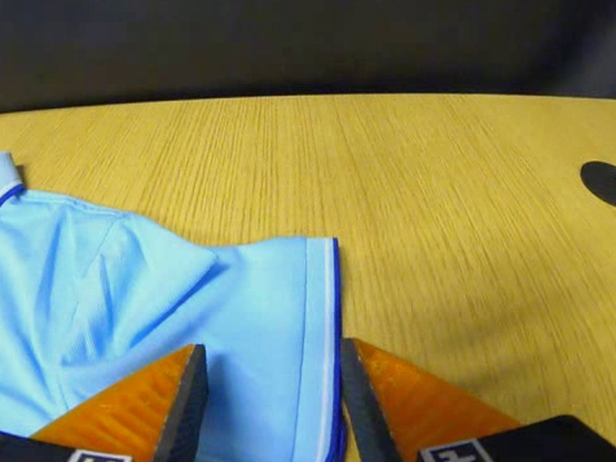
What's the distance to the surface at (64, 89) from the camera position?
Answer: 31.3 cm.
What's the camera depth reading for the yellow wood-grain table @ (479, 234)?
Answer: 22.1 cm.
Which of the surface at (311, 277) or the surface at (363, 365) is the shorter distance from the camera?
Answer: The surface at (363, 365).
